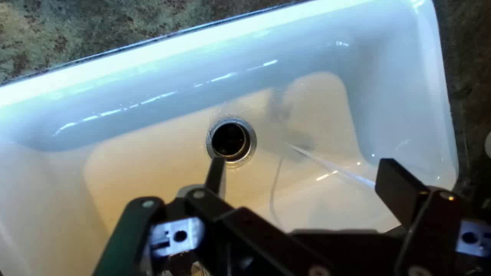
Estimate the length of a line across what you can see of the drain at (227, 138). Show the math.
Actual span ≈ 10.9 cm
Edge pixels: (211, 128), (252, 154)
Span in the image = sqrt((252 - 211)^2 + (154 - 128)^2) = 49 px
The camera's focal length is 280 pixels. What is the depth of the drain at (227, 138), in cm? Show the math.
Depth = focal length * actual span / span in the image = 280 * 10.9 / 49 = 62.3 cm
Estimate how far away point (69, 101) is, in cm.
47.7
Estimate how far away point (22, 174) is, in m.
0.43
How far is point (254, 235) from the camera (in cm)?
8.5
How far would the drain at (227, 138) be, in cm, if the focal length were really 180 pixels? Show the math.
Depth = focal length * actual span / span in the image = 180 * 10.9 / 49 = 40.0 cm
